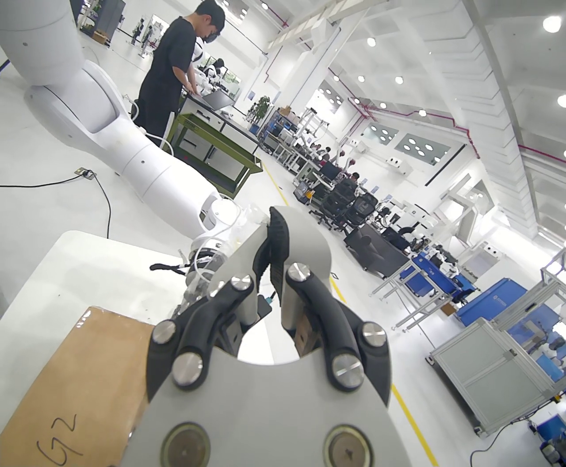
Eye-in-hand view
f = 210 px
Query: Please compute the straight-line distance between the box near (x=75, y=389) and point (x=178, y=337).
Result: That's roughly 28.9 centimetres.
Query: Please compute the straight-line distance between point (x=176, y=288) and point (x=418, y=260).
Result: That's roughly 304.3 centimetres.
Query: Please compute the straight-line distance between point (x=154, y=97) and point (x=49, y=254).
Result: That's roughly 146.4 centimetres.
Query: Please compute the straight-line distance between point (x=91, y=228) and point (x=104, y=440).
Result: That's roughly 137.6 centimetres.
